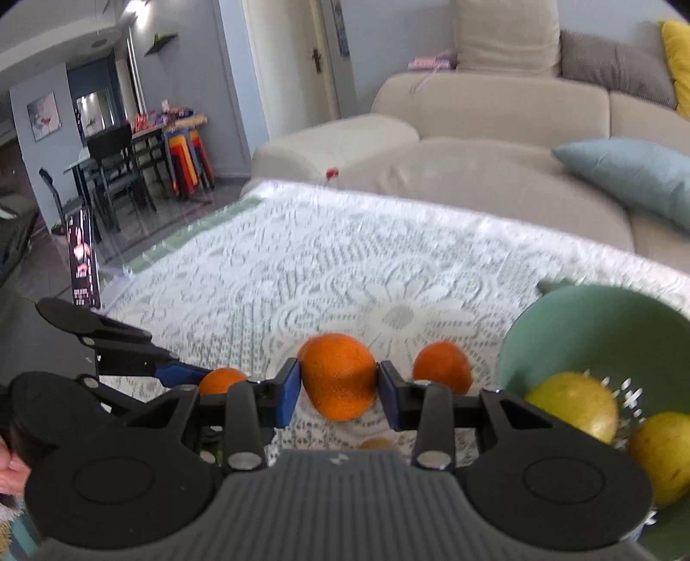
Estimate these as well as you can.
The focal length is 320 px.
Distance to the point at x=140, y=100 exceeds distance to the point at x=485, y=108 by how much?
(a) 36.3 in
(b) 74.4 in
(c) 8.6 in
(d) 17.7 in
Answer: (b) 74.4 in
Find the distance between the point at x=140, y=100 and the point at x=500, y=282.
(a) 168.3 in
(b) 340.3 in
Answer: (a) 168.3 in
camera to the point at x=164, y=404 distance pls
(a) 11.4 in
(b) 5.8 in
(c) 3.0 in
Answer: (c) 3.0 in
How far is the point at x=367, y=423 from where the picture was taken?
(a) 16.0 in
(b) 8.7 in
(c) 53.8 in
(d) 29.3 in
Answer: (b) 8.7 in
